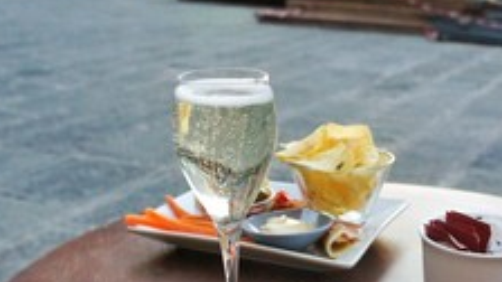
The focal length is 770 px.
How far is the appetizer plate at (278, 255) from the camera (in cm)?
73.4
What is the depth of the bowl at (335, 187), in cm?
75.5
